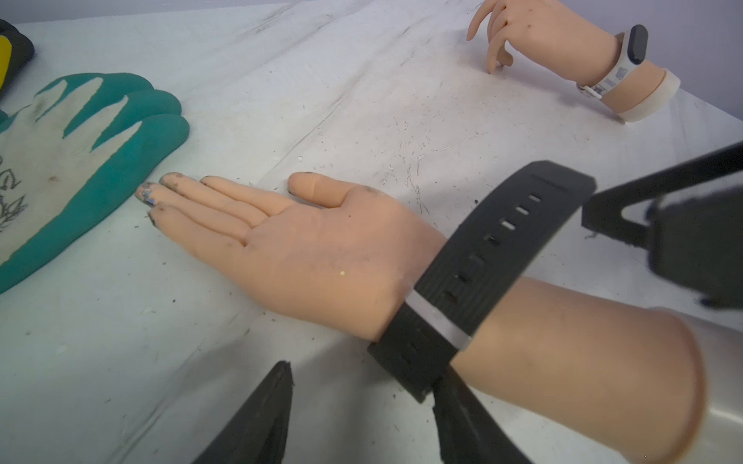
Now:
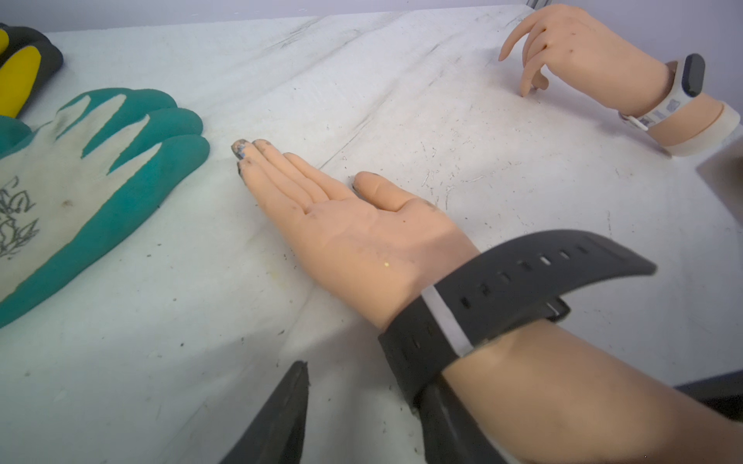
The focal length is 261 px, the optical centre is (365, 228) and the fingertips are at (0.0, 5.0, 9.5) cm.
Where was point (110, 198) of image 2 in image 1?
[95, 174]
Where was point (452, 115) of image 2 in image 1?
[422, 92]
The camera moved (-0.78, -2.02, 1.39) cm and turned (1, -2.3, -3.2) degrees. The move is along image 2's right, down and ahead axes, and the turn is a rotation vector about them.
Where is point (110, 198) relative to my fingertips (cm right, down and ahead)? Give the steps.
Same point in image 1: (95, 174)
Lens distortion: small
Corrected for the turn = (95, 174) rotated by (-1, 2.3, 3.2) degrees = (120, 167)
Parallax in y = 167 - 198 = -31 px
Pixels from centre = 167 - 228 = -61 px
Depth = (focal length * move down - pixels from centre * move ahead) / parallax = (261 * (-2.02) - (-61) * 1.39) / (-31) = (-527.22 - (-84.79)) / (-31) = -442.43 / (-31) = 14.3 cm
Right of the camera = (x - centre x) * depth / focal length = (110 - 365) * 14.3 / 261 = -14.0 cm
Down from the camera = (y - centre y) * depth / focal length = (198 - 228) * 14.3 / 261 = -1.6 cm
Offset = (right, down, depth) - fingertips = (-14.0, -1.6, 14.3) - (0.0, 5.0, 9.5) = (-14.0, -6.6, 4.8) cm
Would closing now pinch that exact spot? no
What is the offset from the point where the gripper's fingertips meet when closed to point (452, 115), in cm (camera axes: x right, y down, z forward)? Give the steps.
Same point in image 1: (422, 92)
Lens distortion: small, but non-square pixels can throw off triangulation
Depth: about 26.4 cm
Right of the camera: about 8.8 cm
Down from the camera: about -10.7 cm
Offset = (right, down, depth) - fingertips = (8.8, -10.7, 26.4) - (0.0, 5.0, 9.5) = (8.8, -15.7, 16.9) cm
Would closing now pinch that exact spot? no
